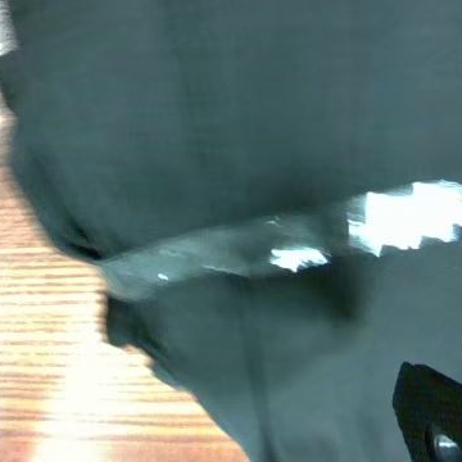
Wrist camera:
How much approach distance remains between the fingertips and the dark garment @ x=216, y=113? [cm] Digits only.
0.5
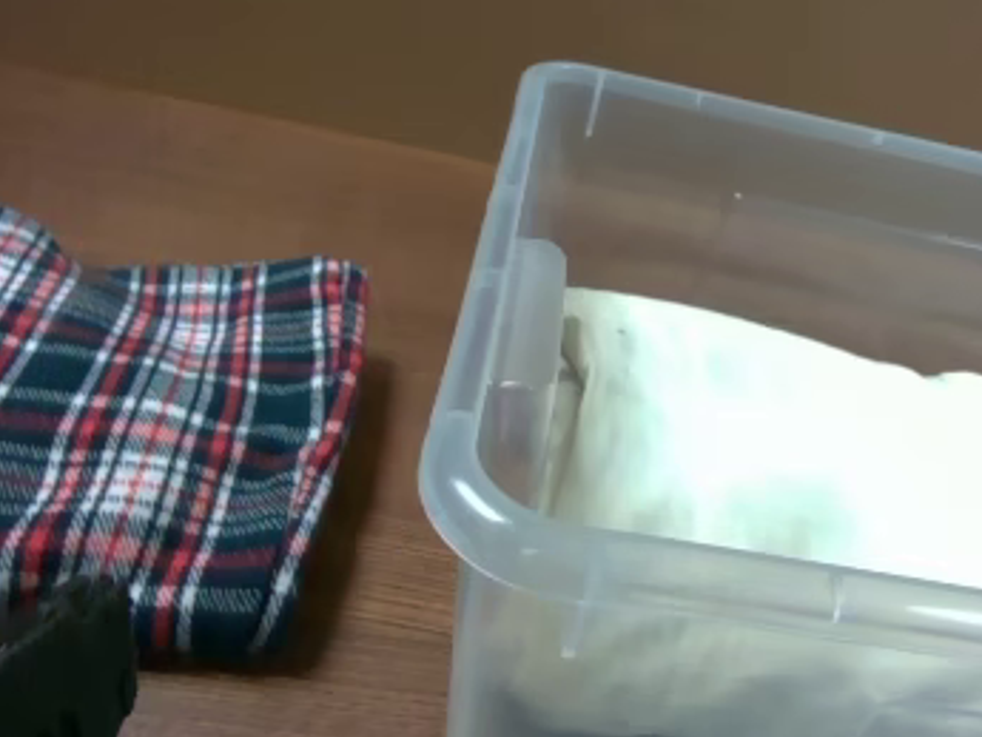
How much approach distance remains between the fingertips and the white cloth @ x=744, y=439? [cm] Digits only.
19.4
